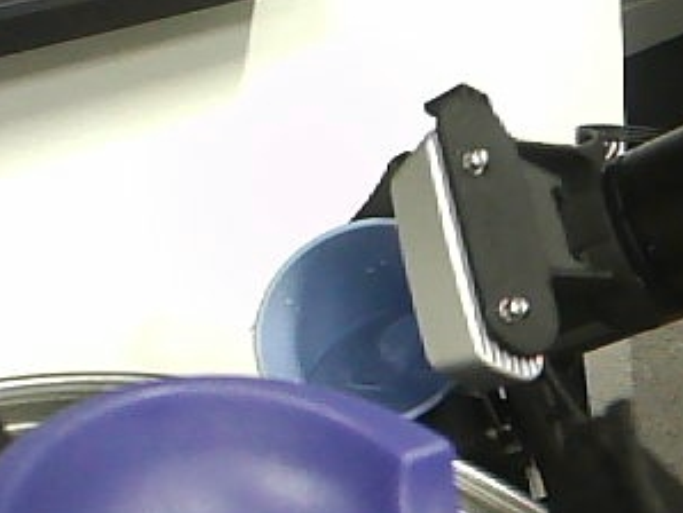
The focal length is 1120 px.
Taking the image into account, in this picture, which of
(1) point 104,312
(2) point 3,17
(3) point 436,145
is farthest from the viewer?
(1) point 104,312

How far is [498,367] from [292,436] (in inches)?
8.07

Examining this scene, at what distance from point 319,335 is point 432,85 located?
35.9cm

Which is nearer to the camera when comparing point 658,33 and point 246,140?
point 246,140

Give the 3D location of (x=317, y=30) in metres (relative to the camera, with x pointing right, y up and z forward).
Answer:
(-0.014, 0.137, 0.675)

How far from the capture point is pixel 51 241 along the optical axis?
22.63 inches

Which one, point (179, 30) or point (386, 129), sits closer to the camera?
point (179, 30)

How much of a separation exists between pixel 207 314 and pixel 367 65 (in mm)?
190

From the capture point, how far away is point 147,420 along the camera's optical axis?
10.1cm

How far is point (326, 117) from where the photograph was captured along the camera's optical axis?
2.276 ft

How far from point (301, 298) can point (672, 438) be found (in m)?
0.36

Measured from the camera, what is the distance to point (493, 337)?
0.989ft

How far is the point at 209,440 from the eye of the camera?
0.10 m

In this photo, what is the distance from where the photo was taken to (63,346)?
59.3 centimetres

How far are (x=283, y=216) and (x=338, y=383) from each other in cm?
26.8

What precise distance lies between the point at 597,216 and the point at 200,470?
270mm

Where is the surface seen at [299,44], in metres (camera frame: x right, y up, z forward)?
(-0.025, 0.127, 0.667)

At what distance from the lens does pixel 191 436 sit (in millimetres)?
101

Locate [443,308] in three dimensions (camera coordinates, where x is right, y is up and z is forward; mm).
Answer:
(28, -14, 311)

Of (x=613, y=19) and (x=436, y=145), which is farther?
(x=613, y=19)

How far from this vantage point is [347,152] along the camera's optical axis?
2.336 ft

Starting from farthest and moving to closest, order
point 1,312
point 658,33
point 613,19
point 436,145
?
point 658,33, point 613,19, point 1,312, point 436,145

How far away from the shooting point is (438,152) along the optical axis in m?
0.32
